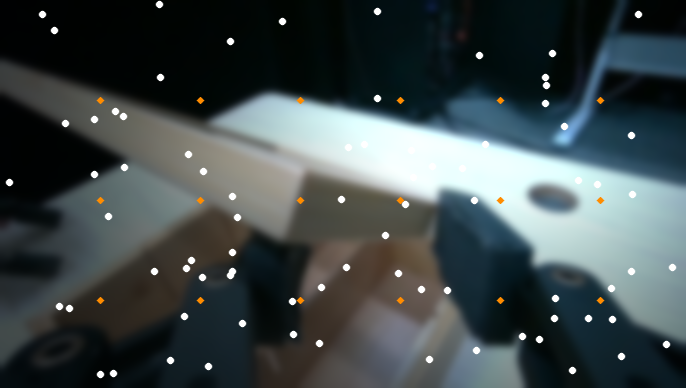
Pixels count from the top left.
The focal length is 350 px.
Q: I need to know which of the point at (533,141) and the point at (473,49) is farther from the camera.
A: the point at (473,49)
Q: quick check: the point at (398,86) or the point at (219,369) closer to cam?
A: the point at (219,369)
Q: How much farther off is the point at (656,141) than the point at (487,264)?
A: approx. 1.43 m
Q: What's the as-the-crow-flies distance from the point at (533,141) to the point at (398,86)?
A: approx. 0.69 m
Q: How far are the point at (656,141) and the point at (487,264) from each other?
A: approx. 1.96 m
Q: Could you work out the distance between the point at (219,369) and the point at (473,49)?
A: approx. 2.34 m
